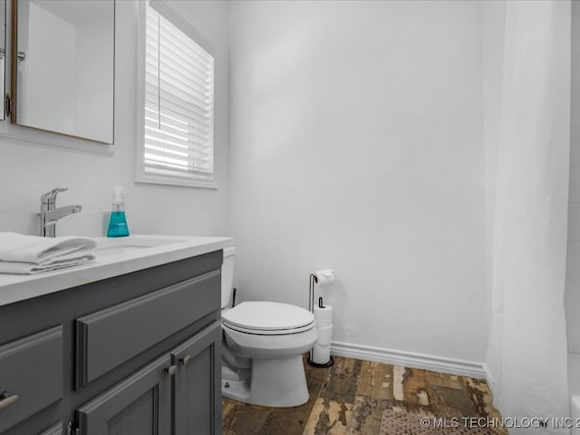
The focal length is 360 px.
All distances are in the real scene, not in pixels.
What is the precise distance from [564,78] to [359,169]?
1045 millimetres

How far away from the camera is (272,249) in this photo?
2390 mm

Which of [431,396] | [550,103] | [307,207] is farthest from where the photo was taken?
[307,207]

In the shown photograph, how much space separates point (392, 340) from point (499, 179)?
1.10 metres

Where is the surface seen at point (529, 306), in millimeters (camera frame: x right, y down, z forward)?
(945, 351, 1431)

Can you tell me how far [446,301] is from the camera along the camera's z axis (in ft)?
6.78

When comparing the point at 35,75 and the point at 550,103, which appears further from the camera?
the point at 550,103

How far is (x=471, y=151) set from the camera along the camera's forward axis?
6.60 feet

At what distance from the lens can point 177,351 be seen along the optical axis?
3.27 feet

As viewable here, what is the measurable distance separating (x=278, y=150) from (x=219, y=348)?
1.45m

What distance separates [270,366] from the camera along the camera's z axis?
1.71 meters

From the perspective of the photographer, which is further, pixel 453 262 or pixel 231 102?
pixel 231 102

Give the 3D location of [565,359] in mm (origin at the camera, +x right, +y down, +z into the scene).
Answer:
(1045, 539, 1381)

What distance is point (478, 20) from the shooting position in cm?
199

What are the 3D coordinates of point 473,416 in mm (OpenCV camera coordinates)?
(834, 906, 1643)

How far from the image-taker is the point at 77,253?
0.73 meters

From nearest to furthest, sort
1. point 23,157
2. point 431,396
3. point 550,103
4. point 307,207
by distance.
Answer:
point 23,157, point 550,103, point 431,396, point 307,207

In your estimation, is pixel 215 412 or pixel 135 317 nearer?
pixel 135 317

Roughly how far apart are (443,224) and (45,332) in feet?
6.43

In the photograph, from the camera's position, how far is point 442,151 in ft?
6.75

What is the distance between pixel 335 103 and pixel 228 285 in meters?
1.29

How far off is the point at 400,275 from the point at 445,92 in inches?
42.9

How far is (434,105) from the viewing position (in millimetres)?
2067
